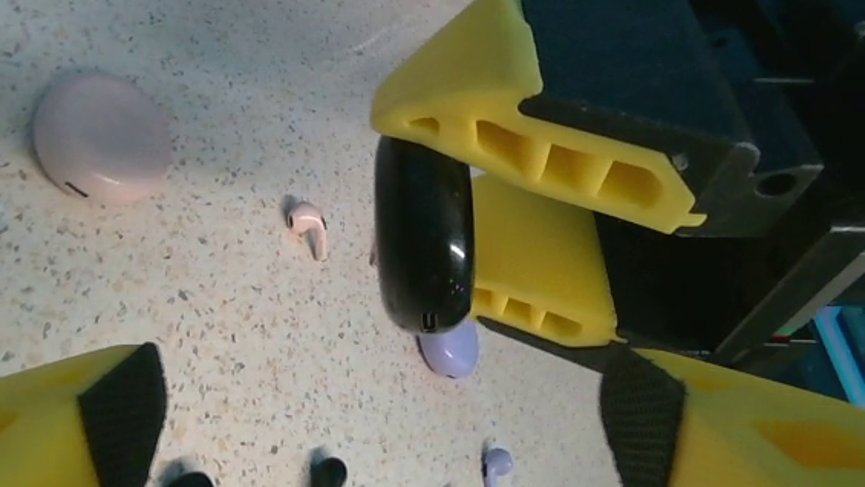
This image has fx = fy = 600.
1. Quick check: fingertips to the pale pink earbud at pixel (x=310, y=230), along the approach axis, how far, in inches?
around 7.3in
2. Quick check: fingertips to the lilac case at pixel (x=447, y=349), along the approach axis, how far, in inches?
around 7.7in
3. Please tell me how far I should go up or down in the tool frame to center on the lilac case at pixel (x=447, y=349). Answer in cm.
down by 18.5cm
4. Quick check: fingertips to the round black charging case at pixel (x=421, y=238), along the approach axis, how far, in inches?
around 1.2in
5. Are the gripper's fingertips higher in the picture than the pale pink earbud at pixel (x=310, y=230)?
no
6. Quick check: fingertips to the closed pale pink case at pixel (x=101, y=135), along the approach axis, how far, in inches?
around 4.7in
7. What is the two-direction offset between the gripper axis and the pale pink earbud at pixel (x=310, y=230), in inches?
left by 1.5in; down by 3.8in
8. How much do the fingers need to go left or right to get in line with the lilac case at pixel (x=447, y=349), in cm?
right by 3.8cm
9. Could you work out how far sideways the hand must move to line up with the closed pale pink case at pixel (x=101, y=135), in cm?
left by 9.9cm
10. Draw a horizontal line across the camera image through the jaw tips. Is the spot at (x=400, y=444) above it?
no
